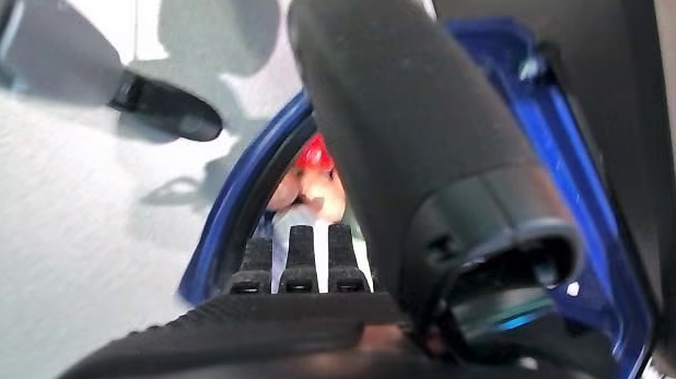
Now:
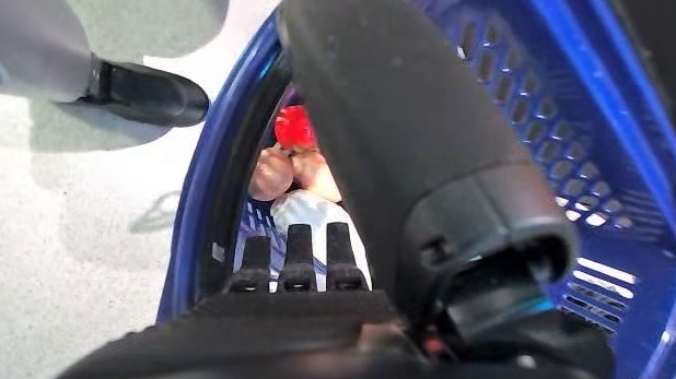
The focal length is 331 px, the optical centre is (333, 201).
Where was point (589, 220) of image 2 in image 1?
hidden
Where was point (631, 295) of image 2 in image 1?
hidden
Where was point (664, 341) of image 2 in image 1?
out of view
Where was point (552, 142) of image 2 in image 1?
hidden
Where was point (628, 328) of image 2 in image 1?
out of view
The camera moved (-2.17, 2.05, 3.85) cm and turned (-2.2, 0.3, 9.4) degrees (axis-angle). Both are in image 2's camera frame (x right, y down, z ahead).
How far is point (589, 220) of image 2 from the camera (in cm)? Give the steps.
Match in image 1: hidden, so can't triangulate
Depth by eye ≈ 31.6 cm
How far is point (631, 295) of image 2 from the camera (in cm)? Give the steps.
Match in image 1: hidden, so can't triangulate
Depth by eye ≈ 30.6 cm
